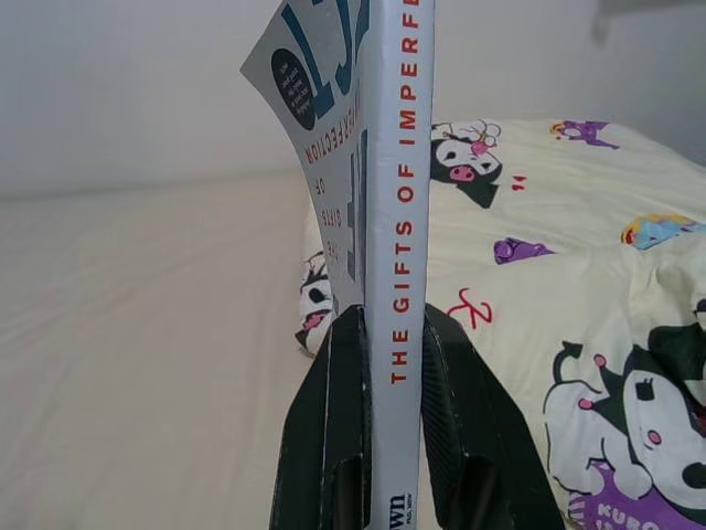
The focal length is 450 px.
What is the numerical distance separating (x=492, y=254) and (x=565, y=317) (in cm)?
19.3

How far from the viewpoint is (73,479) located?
0.452m

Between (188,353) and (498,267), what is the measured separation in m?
0.399

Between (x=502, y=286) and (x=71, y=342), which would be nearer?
(x=502, y=286)

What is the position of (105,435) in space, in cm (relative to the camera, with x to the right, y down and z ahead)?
(-27.8, 19.5, 48.8)

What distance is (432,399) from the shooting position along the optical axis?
0.264ft

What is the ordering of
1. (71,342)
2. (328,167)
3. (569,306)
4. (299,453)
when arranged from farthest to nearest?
(71,342), (569,306), (328,167), (299,453)

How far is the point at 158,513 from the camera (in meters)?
0.417

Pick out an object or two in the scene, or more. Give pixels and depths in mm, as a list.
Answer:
- book (380, 166): 83 mm

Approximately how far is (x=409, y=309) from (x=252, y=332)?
1.745ft

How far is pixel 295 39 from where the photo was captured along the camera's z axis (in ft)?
0.489

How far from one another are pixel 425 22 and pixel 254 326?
555mm

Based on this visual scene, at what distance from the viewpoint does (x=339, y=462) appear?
0.063m

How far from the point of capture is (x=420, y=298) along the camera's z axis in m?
0.085

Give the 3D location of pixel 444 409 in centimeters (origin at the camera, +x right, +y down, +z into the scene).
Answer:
(1.5, 2.5, 7.4)

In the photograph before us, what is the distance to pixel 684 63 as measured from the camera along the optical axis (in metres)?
0.895

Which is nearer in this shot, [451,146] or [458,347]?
[458,347]

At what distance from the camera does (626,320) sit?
42.1cm
